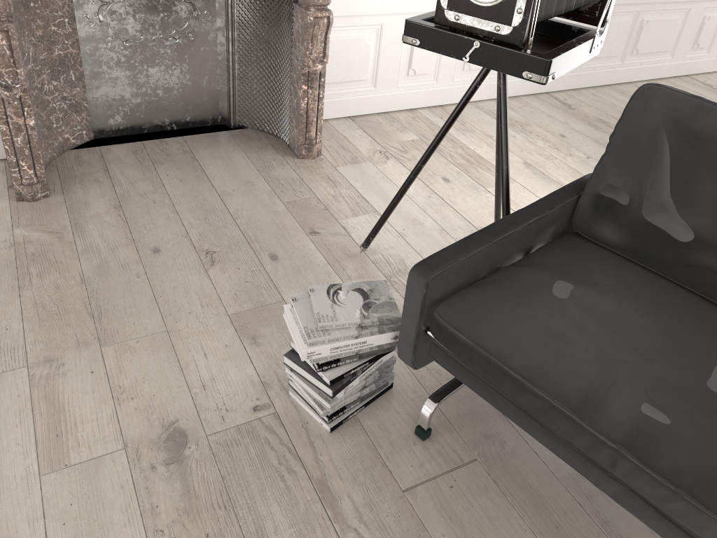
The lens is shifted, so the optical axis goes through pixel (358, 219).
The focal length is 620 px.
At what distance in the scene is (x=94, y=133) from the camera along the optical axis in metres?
3.29

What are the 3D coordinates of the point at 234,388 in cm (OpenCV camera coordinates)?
(-39, 53, 195)

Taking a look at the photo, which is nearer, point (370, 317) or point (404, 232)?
point (370, 317)

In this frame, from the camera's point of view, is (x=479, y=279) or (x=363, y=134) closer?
(x=479, y=279)

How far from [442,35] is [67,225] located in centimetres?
174

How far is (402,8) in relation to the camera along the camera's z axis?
363 cm

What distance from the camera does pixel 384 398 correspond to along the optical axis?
198cm

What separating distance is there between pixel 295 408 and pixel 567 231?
1.06 metres

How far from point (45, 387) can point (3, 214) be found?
1.08m

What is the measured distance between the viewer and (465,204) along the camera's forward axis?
10.1 ft

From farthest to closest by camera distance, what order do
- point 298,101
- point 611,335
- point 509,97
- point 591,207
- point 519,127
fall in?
point 509,97 > point 519,127 > point 298,101 > point 591,207 > point 611,335

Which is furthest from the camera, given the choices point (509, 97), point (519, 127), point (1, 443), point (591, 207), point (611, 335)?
point (509, 97)

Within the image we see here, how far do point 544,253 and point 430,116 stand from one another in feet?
7.35

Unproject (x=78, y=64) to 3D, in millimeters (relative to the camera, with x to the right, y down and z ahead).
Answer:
(-1389, -769, 3066)

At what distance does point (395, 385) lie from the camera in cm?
203

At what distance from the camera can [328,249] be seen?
8.66ft

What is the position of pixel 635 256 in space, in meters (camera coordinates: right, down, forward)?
(0.83, 0.11, 1.87)

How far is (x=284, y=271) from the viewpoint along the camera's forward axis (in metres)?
2.48

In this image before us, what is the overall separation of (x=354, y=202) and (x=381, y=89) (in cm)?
115

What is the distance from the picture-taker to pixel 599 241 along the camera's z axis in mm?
1940

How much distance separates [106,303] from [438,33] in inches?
58.7

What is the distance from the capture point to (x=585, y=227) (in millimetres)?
1968

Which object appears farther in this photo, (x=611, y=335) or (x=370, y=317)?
(x=370, y=317)
